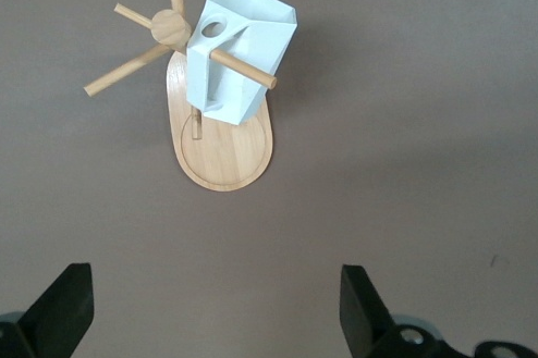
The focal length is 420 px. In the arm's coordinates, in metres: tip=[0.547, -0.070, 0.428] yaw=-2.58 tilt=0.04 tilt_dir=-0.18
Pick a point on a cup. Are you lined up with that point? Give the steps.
Cup: at (255, 34)
Where the gripper would land: (245, 157)
Gap right in the image ≈ 0.017 m
Gap up in the image ≈ 0.124 m
Image right, in the arm's axes = (cos(yaw), sin(yaw)) = (cos(-2.58), sin(-2.58)) = (-0.846, -0.533)
Image up, in the arm's axes = (-sin(yaw), cos(yaw)) = (0.533, -0.846)
Move = gap right × image right + gap up × image up = 0.017 × (-0.846, -0.533) + 0.124 × (0.533, -0.846) = (0.052, -0.114) m
New position = tip + move = (0.547, -0.070) + (0.052, -0.114) = (0.599, -0.184) m
Distance to move = √(0.052² + (-0.114)²) = 0.125 m
Lined up (within 0.02 m)? 0.125 ≥ 0.02, so no
